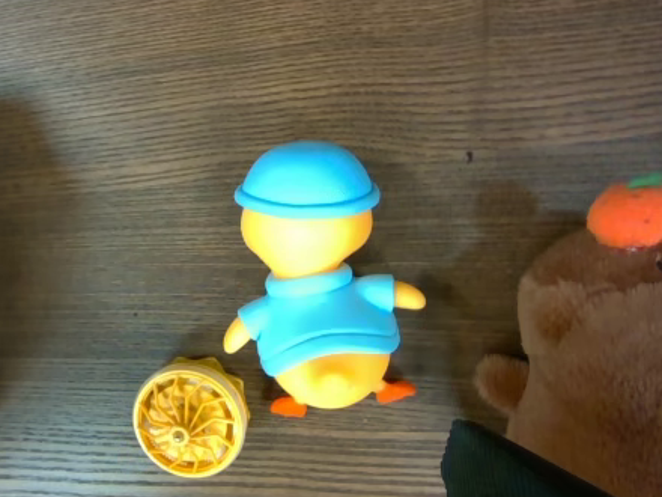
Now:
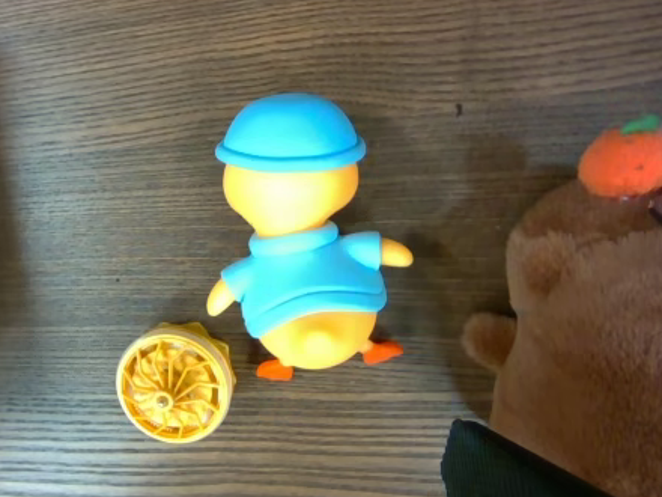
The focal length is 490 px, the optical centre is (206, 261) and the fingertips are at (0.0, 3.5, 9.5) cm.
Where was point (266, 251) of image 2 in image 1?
[282, 292]
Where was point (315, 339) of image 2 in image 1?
[330, 380]
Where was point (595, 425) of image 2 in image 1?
[608, 474]
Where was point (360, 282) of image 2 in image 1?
[374, 324]
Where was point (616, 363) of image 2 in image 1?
[628, 415]
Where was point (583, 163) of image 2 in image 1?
[591, 215]
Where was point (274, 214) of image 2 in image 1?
[291, 257]
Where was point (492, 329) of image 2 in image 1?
[504, 371]
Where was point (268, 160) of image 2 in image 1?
[286, 206]
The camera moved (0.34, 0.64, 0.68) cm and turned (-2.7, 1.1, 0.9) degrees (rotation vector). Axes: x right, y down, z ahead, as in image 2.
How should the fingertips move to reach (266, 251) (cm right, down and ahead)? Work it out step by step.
In image 1: (282, 292)
Lens distortion: small
Corrected for the turn = (282, 292) rotated by (2.7, -1.1, -0.9) degrees = (273, 268)
Parallax in y = 268 - 251 = 17 px
Pixels from centre = 268 - 261 = 7 px
Depth = (focal length · move down - pixels from centre · move ahead) / parallax = (490 · 0.64 - 7 · 0.68) / 17 = (313.6 - 4.76) / 17 = 308.84 / 17 = 18.2 cm
Right of the camera = (x - centre x) · depth / focal length = (266 - 206) · 18.2 / 490 = 2.2 cm
Down from the camera = (y - centre y) · depth / focal length = (251 - 261) · 18.2 / 490 = -0.4 cm
From the fingertips = (right, down, depth) - fingertips = (2.2, -0.4, 18.2) - (0.0, 3.5, 9.5) = (2.2, -3.9, 8.7) cm
Between the fingers? no
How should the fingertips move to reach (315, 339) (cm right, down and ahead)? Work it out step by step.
In image 1: (330, 380)
Lens distortion: small
Corrected for the turn = (330, 380) rotated by (2.7, -1.1, -0.9) degrees = (320, 353)
Parallax in y = 353 - 339 = 14 px
Pixels from centre = 353 - 261 = 92 px
Depth = (focal length · move down - pixels from centre · move ahead) / parallax = (490 · 0.64 - 92 · 0.68) / 14 = (313.6 - 62.56) / 14 = 251.04 / 14 = 17.9 cm
Right of the camera = (x - centre x) · depth / focal length = (315 - 206) · 17.9 / 490 = 4.0 cm
Down from the camera = (y - centre y) · depth / focal length = (339 - 261) · 17.9 / 490 = 2.8 cm
From the fingertips = (right, down, depth) - fingertips = (4.0, 2.8, 17.9) - (0.0, 3.5, 9.5) = (4.0, -0.7, 8.4) cm
Between the fingers? no
